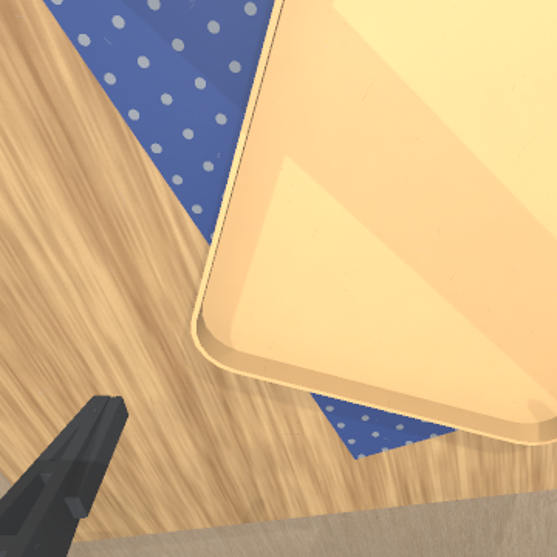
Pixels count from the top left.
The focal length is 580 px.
The left/right displacement of the tray seen at x=503, y=192 relative to the tool tip is 0.062 meters right.
Aligning the TCP with the point at x=483, y=119 requires a shift to the right.
Along the camera's viewing axis, the tray seen at x=503, y=192 is 0.242 meters out.
Along where the gripper points, the separation between its tips and the point at x=483, y=119 is 0.141 meters.
